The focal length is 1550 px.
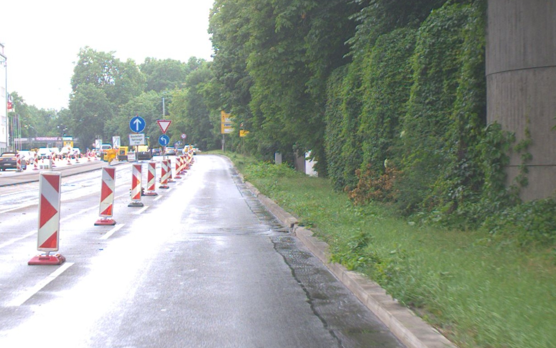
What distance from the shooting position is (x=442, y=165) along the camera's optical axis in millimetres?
30974

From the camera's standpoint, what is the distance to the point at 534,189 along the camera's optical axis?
2458cm

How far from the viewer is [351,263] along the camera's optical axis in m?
19.6

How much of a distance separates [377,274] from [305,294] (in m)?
1.03

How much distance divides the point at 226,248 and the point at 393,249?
19.7 feet

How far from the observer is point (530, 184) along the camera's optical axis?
24.6 meters

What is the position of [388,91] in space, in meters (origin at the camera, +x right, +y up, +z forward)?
(2.64, 1.95, 37.15)

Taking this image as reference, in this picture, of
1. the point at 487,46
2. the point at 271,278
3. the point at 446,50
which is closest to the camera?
the point at 271,278

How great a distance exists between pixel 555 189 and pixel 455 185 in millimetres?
3268

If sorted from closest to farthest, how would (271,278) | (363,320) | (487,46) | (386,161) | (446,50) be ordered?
(363,320) → (271,278) → (487,46) → (446,50) → (386,161)

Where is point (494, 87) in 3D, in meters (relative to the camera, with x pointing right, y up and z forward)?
(3.69, 1.46, 26.58)

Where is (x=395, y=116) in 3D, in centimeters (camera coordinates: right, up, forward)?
(279, 135, 3687)

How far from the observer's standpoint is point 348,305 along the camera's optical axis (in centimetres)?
1565

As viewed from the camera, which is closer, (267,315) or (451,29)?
(267,315)

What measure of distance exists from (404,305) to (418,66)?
22.6 metres

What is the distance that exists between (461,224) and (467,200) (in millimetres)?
1547

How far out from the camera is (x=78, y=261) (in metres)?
21.3

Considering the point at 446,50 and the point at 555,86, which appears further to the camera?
the point at 446,50

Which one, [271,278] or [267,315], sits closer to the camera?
[267,315]

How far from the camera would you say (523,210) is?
954 inches

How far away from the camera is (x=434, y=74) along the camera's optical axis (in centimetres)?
3264

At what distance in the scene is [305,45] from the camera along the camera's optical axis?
5202cm

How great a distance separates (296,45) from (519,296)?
38668 millimetres
